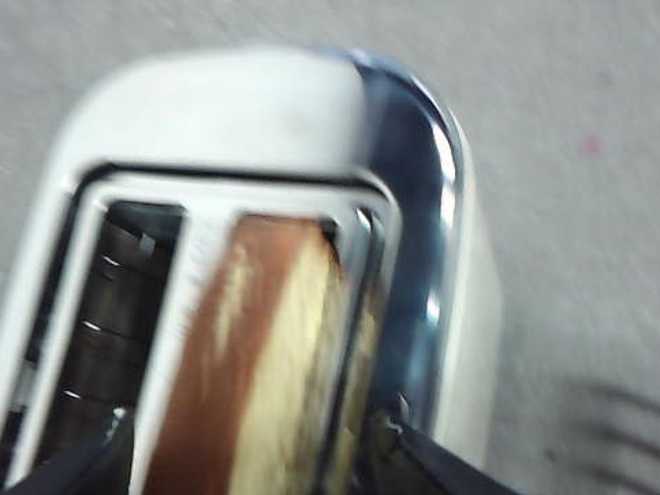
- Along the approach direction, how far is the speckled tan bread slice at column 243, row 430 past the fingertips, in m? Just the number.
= 0.033
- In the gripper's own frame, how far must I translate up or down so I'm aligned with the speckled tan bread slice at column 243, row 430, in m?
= 0.020 down
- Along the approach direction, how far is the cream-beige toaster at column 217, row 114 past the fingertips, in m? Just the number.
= 0.103
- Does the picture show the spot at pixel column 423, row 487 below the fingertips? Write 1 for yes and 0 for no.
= 1
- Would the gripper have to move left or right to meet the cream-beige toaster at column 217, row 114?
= left
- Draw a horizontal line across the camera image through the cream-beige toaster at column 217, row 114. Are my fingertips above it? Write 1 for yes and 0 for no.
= 0
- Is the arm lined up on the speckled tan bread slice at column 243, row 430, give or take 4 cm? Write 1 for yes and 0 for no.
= 1
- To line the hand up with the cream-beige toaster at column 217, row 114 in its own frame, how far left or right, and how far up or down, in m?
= 0.012 left, then 0.059 up
